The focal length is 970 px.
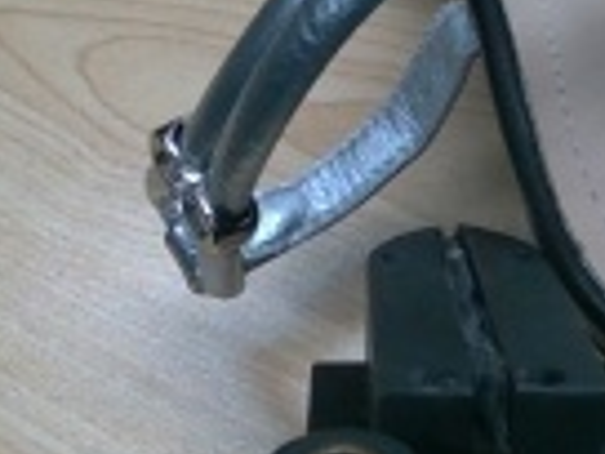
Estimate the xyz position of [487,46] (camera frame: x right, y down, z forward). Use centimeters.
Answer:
(2.4, -2.3, 12.3)

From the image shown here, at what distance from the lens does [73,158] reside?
0.593ft

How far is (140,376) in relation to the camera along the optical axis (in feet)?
0.500

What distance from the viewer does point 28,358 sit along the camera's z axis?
15.8cm

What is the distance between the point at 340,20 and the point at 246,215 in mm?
28

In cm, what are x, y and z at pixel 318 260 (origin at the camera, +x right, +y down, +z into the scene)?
(0.3, 0.5, 15.8)

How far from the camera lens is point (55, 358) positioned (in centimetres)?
15.7

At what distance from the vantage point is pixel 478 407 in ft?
0.249

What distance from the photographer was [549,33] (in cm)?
12.2

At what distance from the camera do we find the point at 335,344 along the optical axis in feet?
0.487

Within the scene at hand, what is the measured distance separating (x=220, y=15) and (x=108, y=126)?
0.032m

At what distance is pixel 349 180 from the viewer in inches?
5.48

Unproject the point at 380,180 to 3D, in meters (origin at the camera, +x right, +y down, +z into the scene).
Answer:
(0.011, -0.007, 0.140)

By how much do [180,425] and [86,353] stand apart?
0.021 m

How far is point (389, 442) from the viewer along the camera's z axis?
73mm

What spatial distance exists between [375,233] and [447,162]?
18mm
